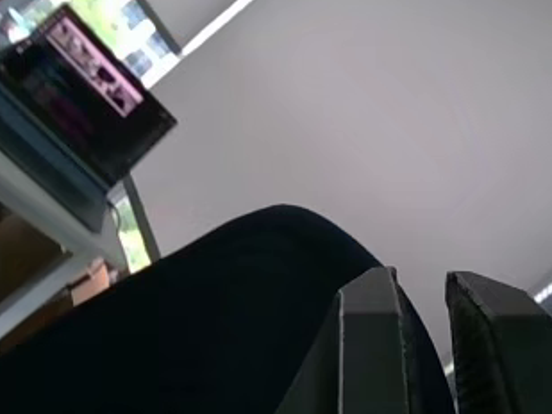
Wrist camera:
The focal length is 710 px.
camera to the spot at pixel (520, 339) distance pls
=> 7.3 cm
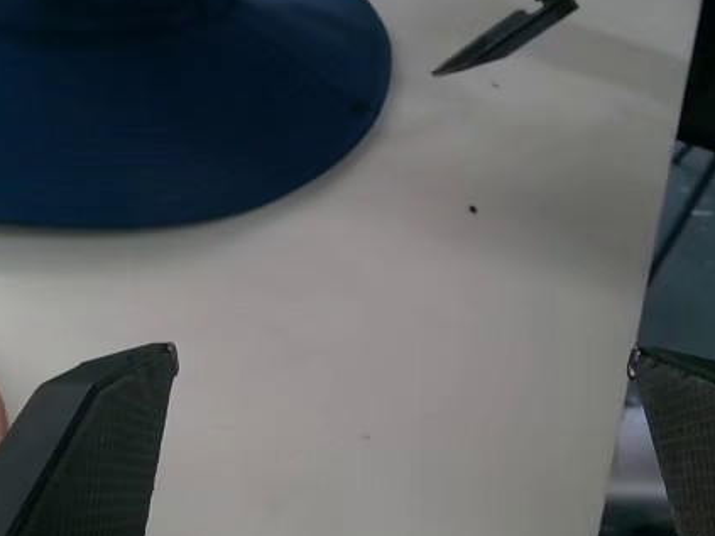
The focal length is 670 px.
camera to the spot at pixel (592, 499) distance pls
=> 27.6 cm
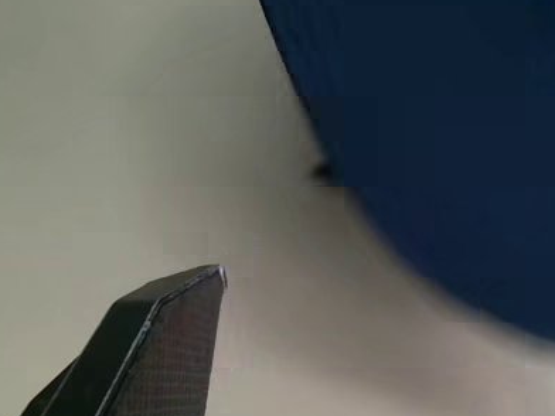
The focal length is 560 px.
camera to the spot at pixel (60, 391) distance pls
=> 6.5 cm
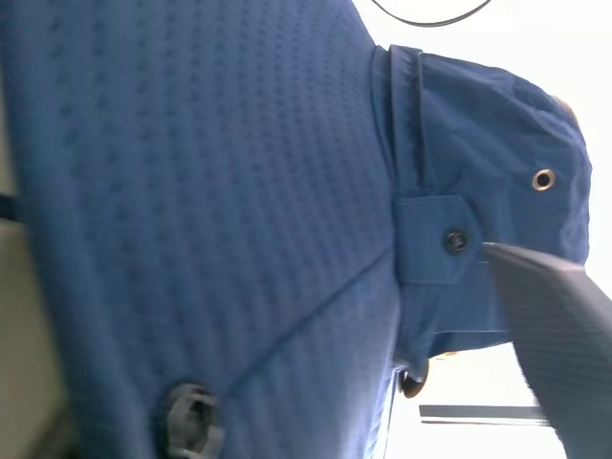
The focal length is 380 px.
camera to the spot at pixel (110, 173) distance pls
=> 7.4 cm
